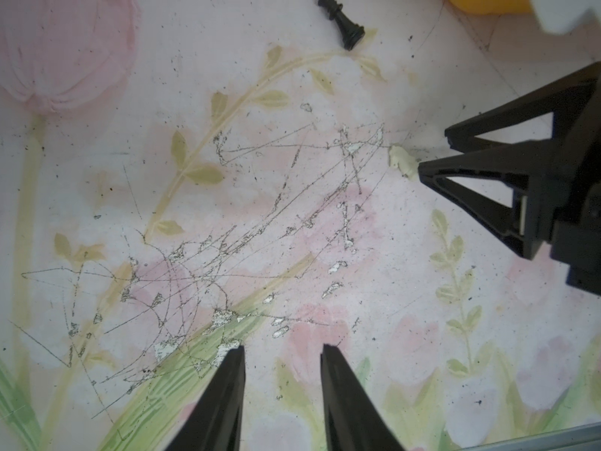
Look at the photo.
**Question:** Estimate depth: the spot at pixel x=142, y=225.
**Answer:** 19.5 cm.

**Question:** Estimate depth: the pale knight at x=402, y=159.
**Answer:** 22.7 cm.

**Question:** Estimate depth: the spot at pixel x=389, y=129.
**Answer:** 22.2 cm.

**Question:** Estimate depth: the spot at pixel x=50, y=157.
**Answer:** 17.8 cm.

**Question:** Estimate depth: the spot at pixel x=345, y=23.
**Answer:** 19.5 cm.

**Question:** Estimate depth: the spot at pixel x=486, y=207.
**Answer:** 17.2 cm.

